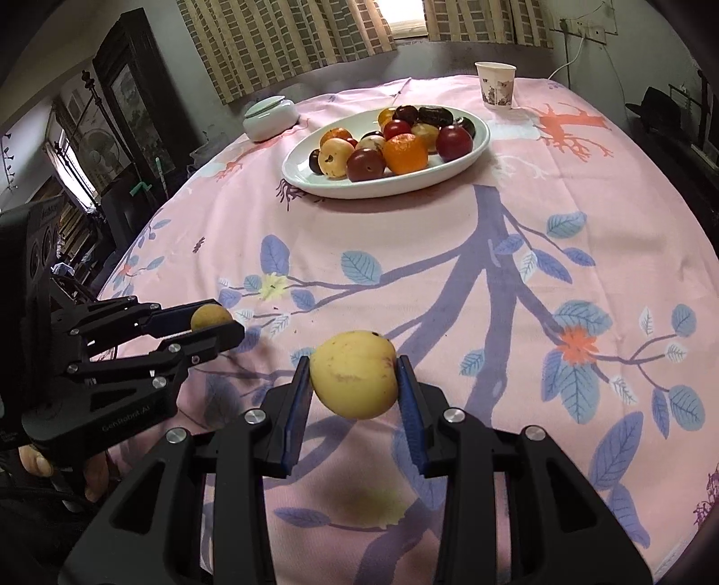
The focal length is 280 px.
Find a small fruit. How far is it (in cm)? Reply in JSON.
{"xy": [210, 316], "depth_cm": 15.5}
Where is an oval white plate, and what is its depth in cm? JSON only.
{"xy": [468, 161], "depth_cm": 21.6}
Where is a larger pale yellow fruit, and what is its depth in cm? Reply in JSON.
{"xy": [353, 380], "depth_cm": 10.8}
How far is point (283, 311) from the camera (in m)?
0.206
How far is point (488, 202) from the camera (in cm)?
21.3
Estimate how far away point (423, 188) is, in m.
0.249
